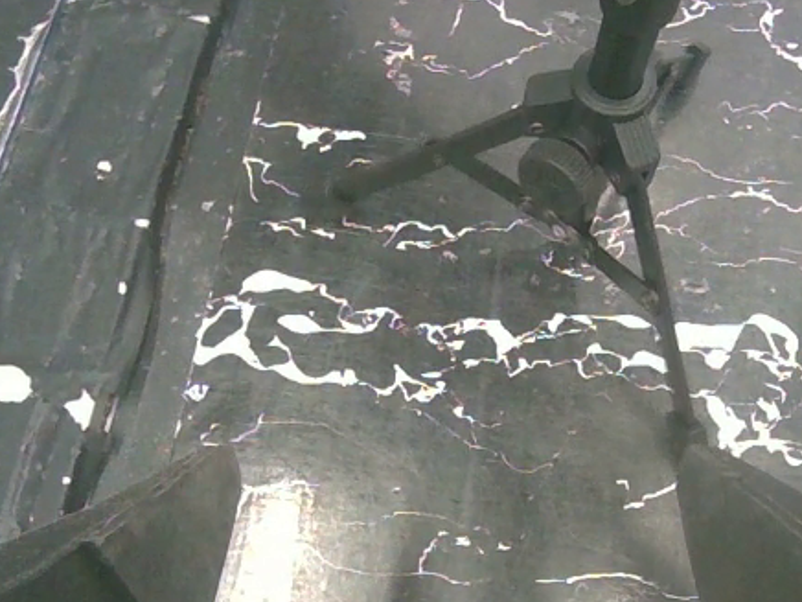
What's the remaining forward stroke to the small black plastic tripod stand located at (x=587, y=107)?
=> 4.6 inches
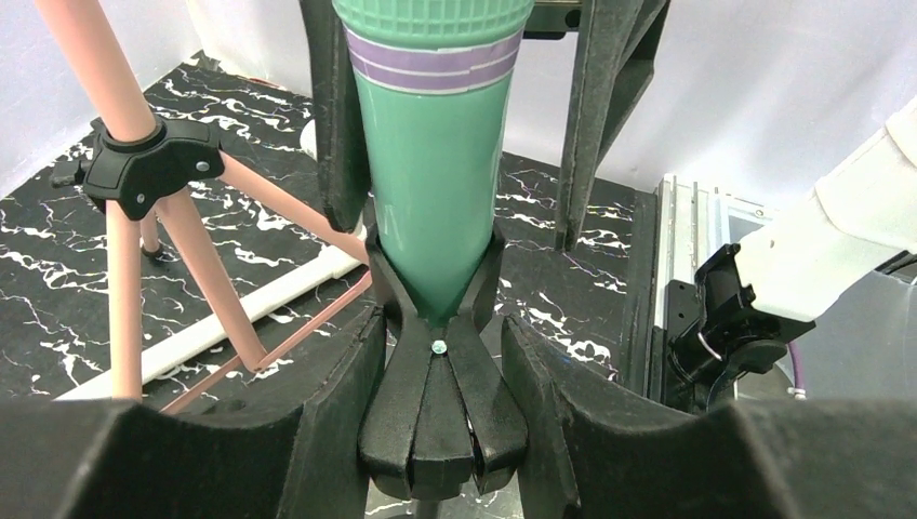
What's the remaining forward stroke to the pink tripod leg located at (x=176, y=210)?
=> 3.7 inches
